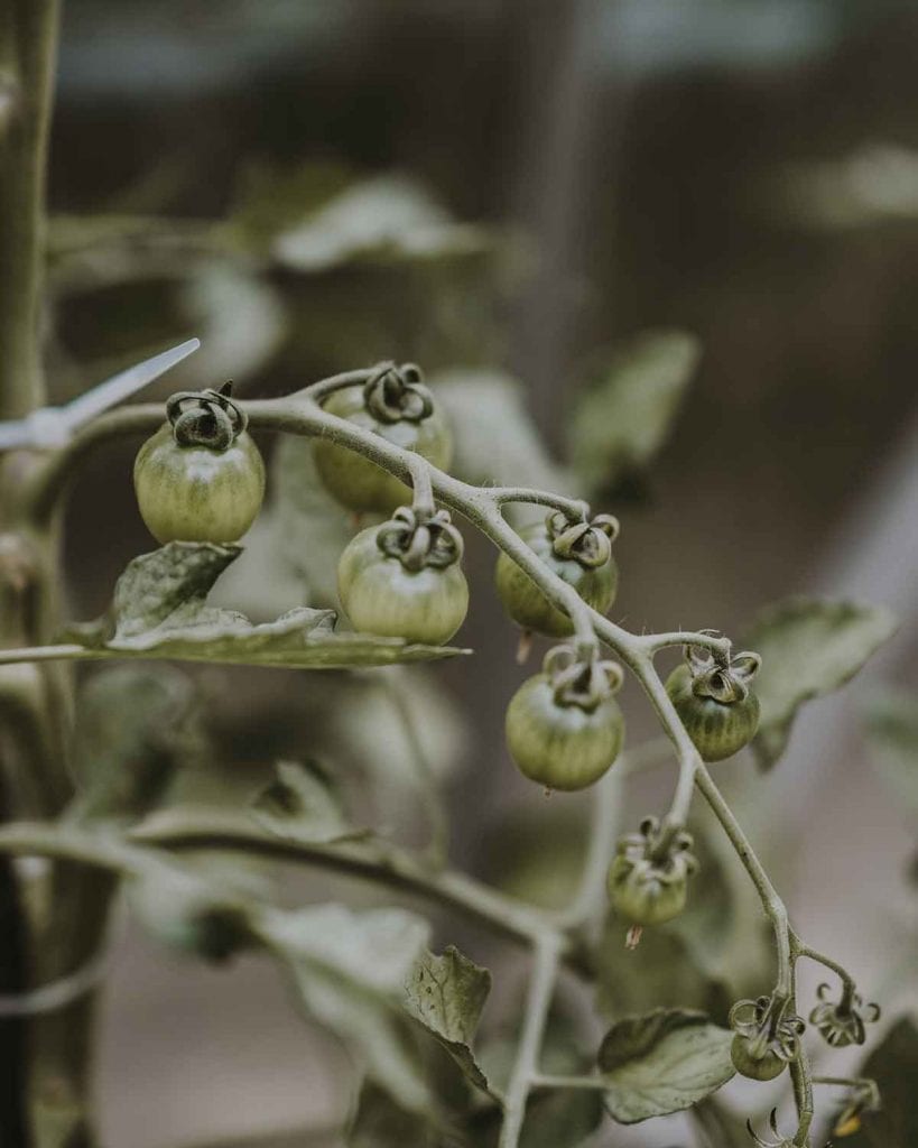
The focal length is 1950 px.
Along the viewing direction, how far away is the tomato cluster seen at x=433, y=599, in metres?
About 0.324 metres.
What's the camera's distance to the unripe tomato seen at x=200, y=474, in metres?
About 0.337 metres.
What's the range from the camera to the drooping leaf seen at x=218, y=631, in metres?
About 0.322 metres.
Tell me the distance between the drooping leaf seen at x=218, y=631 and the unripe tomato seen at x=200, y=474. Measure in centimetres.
About 3.1 centimetres.
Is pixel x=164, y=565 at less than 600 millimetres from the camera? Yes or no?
Yes.
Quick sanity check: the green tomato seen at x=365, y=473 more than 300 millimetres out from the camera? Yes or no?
Yes.
